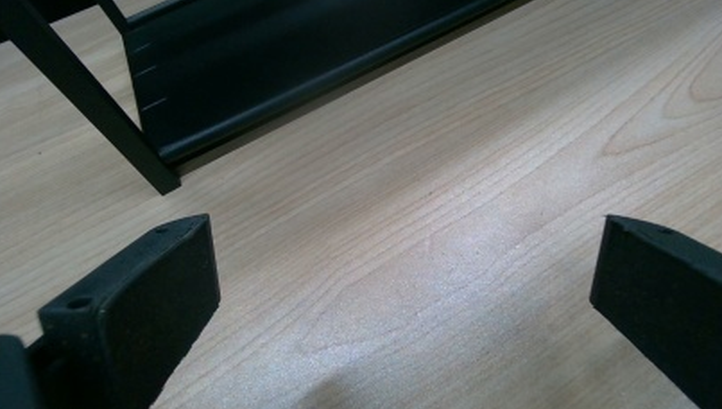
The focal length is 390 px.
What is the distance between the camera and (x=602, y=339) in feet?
0.429

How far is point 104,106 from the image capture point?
0.571ft

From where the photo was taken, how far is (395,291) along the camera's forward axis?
0.156 metres

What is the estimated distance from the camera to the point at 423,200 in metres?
0.180

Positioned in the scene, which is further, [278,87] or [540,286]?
[278,87]

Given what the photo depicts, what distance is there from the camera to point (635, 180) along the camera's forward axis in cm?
16.4

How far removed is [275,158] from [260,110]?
0.101ft

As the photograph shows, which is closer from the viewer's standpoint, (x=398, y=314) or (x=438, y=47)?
(x=398, y=314)

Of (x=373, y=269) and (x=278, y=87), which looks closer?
(x=373, y=269)

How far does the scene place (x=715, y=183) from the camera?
0.156 m

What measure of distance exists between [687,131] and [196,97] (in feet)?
0.859

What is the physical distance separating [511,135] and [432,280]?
88 mm

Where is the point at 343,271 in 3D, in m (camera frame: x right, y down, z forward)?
(-0.008, 0.029, 0.166)

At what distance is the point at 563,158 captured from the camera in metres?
0.179

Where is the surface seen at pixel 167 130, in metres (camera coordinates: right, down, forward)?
(-0.112, -0.043, 0.227)

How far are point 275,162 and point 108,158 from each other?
4.70 inches

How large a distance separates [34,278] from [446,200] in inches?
8.29

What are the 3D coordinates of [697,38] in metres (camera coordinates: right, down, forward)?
(0.184, -0.090, 0.210)

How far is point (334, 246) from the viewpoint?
175mm

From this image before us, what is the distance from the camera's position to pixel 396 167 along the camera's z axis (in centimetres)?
19.6

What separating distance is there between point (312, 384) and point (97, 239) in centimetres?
14.7
